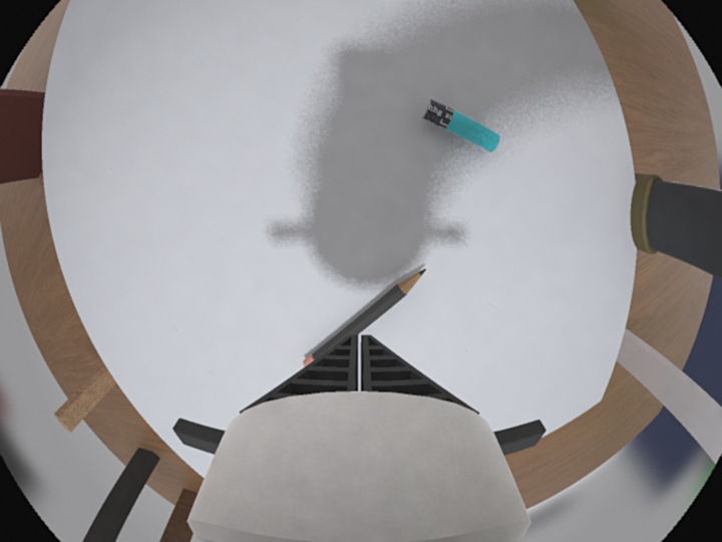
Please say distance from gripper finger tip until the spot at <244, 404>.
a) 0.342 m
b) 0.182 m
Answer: b)
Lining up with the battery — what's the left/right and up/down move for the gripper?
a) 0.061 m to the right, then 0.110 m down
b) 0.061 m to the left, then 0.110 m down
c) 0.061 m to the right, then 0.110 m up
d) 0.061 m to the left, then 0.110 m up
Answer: c)
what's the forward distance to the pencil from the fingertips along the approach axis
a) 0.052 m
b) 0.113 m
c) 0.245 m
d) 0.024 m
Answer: a)
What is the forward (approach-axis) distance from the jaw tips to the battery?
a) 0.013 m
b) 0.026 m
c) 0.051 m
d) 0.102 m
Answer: c)
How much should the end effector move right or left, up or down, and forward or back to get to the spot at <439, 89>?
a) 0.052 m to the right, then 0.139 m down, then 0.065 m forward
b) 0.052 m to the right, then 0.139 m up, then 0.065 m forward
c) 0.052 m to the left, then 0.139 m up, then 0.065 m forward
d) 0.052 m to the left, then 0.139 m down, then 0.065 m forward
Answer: b)
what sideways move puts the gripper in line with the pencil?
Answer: 0.006 m to the right.
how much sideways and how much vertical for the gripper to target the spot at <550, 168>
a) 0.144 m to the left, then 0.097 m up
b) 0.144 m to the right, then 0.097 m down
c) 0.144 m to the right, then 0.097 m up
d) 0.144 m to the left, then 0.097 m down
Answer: c)
